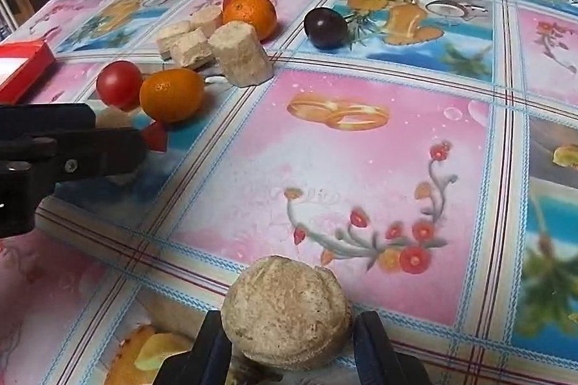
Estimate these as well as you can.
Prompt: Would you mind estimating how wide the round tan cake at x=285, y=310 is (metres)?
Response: 0.035 m

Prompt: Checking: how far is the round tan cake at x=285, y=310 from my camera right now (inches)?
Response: 4.1 in

